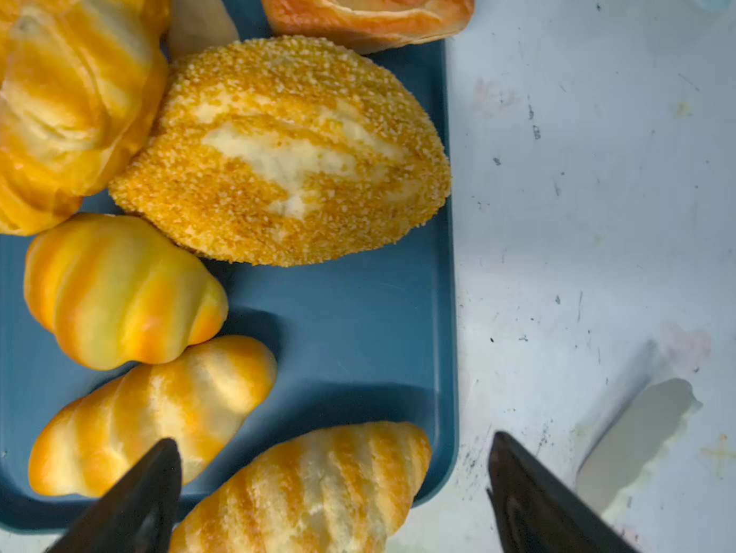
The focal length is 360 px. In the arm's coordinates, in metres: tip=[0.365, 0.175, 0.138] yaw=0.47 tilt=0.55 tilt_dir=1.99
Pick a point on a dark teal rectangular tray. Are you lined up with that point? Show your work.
Dark teal rectangular tray: at (351, 335)
Spot straight below the gripper: (318, 358)
Gap right in the picture ≈ 0.019 m
Gap up in the picture ≈ 0.013 m
Picture right, in the arm's axes = (cos(yaw), sin(yaw)) = (cos(0.47), sin(0.47)) = (0.892, 0.453)
Picture up, in the arm's axes = (-sin(yaw), cos(yaw)) = (-0.453, 0.892)
Move = gap right × picture right + gap up × picture up = 0.019 × (0.892, 0.453) + 0.013 × (-0.453, 0.892) = (0.011, 0.020) m
Target = tip + move = (0.365, 0.175) + (0.011, 0.020) = (0.376, 0.195) m
Distance to move = √(0.011² + 0.020²) = 0.023 m
Lined up (within 0.02 m)? 0.023 ≥ 0.02, so no
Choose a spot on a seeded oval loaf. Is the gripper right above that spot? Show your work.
Seeded oval loaf: at (284, 152)
Spot straight below the gripper: (318, 358)
Gap right in the picture ≈ -0.016 m
Gap up in the picture ≈ 0.091 m
Picture right, in the arm's axes = (cos(yaw), sin(yaw)) = (cos(0.47), sin(0.47)) = (0.892, 0.453)
Picture up, in the arm's axes = (-sin(yaw), cos(yaw)) = (-0.453, 0.892)
Move = gap right × picture right + gap up × picture up = -0.016 × (0.892, 0.453) + 0.091 × (-0.453, 0.892) = (-0.055, 0.074) m
Target = tip + move = (0.365, 0.175) + (-0.055, 0.074) = (0.310, 0.249) m
Distance to move = √((-0.055)² + 0.074²) = 0.092 m
Lined up (within 0.02 m)? 0.092 ≥ 0.02, so no
